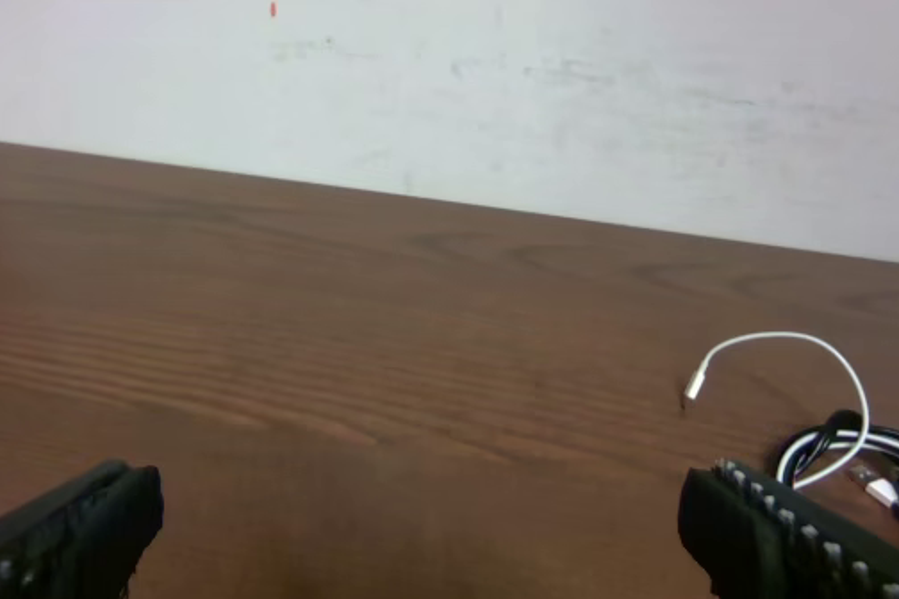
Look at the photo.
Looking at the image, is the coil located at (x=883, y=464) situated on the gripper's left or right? Right.
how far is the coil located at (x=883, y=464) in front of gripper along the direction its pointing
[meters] 0.183 m.
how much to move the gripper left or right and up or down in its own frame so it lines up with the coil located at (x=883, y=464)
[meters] Right 0.265 m, down 0.164 m.
